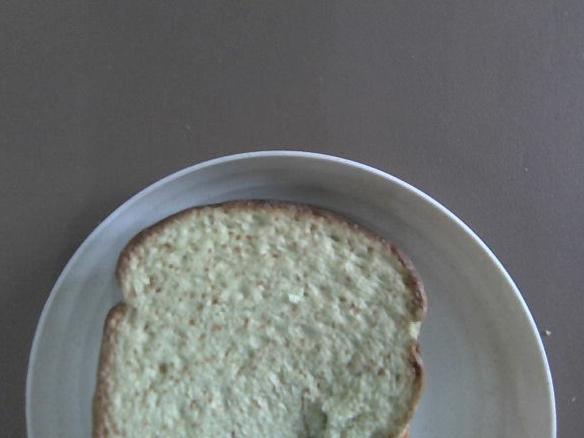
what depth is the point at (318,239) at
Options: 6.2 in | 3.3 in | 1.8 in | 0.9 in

6.2 in

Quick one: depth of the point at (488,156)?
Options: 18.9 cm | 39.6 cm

18.9 cm

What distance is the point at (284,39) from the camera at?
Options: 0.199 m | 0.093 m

0.199 m

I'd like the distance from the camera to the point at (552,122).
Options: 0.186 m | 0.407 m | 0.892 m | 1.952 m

0.186 m

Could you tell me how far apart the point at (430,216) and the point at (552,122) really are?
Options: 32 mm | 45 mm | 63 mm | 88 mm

63 mm

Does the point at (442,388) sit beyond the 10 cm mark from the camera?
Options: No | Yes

Yes

